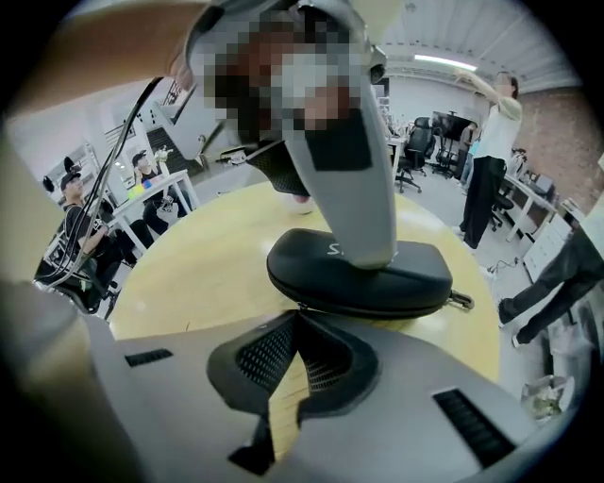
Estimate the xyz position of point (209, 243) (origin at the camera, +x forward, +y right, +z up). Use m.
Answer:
(0.236, -0.170, -0.007)

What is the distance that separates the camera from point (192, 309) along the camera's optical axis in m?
0.139

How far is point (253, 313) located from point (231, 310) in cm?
2.7

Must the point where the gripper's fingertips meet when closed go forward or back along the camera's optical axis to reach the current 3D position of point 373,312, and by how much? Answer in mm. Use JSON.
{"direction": "back", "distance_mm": 27}

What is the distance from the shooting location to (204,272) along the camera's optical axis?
0.607 ft

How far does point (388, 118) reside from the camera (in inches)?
79.33

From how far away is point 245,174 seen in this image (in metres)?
3.333

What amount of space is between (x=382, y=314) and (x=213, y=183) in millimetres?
3998

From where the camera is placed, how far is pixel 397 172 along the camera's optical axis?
206.4cm

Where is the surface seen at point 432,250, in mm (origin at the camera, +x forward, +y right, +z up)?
(90, 106, -8)

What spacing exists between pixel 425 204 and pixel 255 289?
8.274ft

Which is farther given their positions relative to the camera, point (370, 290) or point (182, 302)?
point (182, 302)

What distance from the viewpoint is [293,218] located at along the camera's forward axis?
25.6 centimetres

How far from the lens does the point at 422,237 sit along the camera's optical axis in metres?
0.174

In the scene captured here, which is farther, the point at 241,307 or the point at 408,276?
the point at 241,307

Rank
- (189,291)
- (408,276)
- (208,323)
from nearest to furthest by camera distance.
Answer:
(408,276) → (208,323) → (189,291)

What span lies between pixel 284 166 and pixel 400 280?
13.5cm

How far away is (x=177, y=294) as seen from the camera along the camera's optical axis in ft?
0.511

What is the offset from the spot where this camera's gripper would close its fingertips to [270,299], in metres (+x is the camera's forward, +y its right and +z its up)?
(0.038, -0.026, -0.011)

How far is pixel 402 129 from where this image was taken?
8.348 feet

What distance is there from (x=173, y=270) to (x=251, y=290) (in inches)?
6.57

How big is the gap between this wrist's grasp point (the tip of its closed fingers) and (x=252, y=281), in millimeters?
79

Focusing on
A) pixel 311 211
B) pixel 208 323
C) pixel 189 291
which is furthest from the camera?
pixel 311 211

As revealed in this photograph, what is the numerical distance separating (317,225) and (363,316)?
0.165 m

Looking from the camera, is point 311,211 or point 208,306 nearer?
point 208,306

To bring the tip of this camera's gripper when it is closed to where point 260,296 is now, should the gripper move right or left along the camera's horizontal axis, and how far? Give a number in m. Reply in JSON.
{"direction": "left", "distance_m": 0.038}

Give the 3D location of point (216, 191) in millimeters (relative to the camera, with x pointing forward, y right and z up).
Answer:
(2902, -1945, 1129)
